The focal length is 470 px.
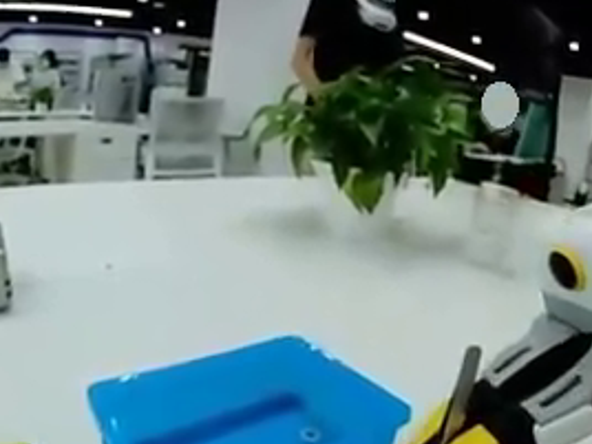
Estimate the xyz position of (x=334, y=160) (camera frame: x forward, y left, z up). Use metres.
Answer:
(0.775, -0.065, 0.103)

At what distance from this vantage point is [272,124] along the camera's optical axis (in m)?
0.810

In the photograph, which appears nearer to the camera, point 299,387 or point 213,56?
point 299,387

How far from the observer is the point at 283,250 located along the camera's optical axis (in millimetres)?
726

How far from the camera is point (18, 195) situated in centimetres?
88.8

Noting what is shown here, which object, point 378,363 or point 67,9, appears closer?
point 378,363

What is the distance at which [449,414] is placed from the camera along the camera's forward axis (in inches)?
8.30

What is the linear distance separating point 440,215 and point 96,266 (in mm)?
833

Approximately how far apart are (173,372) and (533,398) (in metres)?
0.215

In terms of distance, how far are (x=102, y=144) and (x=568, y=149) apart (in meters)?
5.223

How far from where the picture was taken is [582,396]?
0.181m

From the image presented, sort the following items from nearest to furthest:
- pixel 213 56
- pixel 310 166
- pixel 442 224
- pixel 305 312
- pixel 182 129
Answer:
pixel 305 312 → pixel 310 166 → pixel 442 224 → pixel 182 129 → pixel 213 56

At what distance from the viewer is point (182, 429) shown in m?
0.287

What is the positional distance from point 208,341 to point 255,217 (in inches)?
19.62

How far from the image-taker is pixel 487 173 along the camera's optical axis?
181.6 cm

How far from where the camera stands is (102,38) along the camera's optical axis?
17.356 ft

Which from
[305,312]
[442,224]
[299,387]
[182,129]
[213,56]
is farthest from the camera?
[213,56]

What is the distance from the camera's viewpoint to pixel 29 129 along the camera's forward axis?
99.91 inches

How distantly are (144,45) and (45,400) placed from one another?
228.95 inches

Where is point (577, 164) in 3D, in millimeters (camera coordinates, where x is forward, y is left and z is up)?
(5000, -3481, 728)

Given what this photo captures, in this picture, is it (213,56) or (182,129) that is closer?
(182,129)

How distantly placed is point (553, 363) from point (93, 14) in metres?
6.251

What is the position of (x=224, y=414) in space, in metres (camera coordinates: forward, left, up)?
(0.310, 0.052, -0.137)
